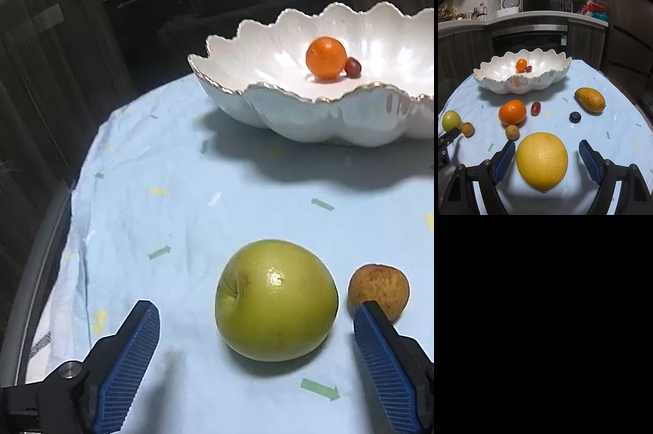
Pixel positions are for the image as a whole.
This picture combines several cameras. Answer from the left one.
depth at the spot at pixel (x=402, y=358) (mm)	72
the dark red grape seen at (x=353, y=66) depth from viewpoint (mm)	286
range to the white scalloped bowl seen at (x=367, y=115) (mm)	157
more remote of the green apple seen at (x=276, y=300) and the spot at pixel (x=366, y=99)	spot at pixel (x=366, y=99)
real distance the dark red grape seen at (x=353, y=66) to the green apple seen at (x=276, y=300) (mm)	282
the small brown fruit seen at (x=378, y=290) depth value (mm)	115
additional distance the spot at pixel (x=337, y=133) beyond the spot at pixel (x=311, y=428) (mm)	88
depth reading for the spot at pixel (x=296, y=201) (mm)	195
